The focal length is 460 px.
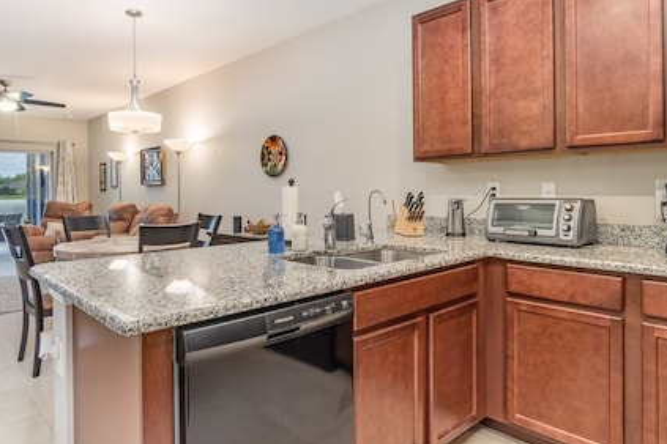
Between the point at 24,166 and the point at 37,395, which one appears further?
the point at 24,166

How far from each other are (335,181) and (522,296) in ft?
6.60

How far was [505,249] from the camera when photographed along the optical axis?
2.32 meters

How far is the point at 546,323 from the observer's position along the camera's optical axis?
216 centimetres

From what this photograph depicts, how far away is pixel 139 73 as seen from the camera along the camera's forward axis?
17.3 ft

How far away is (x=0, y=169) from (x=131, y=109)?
5660 millimetres

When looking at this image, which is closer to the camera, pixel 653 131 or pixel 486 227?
pixel 653 131

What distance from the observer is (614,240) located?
2477 millimetres

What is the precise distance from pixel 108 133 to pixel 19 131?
1.63m

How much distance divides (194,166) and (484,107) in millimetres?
4143

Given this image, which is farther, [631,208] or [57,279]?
[631,208]

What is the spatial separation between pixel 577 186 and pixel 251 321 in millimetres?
2088

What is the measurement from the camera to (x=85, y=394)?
1512 millimetres

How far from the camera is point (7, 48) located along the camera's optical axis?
411cm

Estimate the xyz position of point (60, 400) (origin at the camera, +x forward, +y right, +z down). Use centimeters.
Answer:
(164, -99, 64)

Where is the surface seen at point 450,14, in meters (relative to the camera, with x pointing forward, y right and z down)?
(2.67, 0.68, -1.23)

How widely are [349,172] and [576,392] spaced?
2.22 m

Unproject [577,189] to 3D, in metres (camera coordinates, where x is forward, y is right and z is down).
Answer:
(2.61, 1.33, -0.19)

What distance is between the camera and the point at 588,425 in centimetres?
209

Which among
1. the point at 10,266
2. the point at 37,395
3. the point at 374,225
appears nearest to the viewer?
the point at 37,395

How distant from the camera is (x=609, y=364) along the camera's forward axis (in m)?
2.00

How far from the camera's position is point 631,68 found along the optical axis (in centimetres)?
211

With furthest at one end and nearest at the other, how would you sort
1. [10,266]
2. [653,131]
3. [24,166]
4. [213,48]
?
[24,166] → [10,266] → [213,48] → [653,131]
